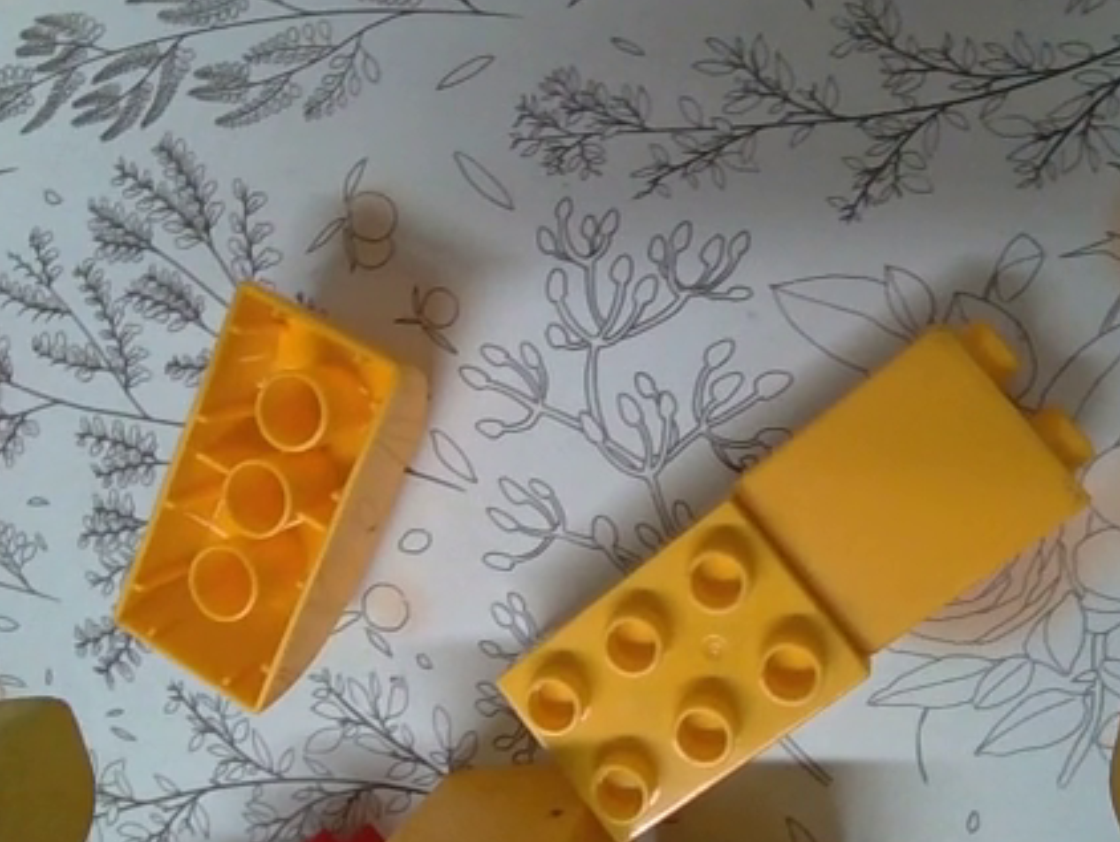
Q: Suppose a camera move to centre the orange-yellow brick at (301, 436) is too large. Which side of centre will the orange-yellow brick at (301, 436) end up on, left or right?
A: Right.
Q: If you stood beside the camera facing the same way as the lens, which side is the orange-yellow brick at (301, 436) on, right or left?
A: Left.
